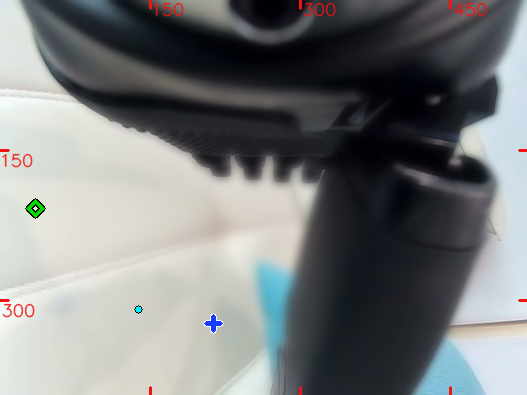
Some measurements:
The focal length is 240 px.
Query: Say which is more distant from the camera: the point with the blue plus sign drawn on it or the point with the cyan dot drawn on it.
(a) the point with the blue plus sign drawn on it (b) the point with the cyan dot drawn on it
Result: a
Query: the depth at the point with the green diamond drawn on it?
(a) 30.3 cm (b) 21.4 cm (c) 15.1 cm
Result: b
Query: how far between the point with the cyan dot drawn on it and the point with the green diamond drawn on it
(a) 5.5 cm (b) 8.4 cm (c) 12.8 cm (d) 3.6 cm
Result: c
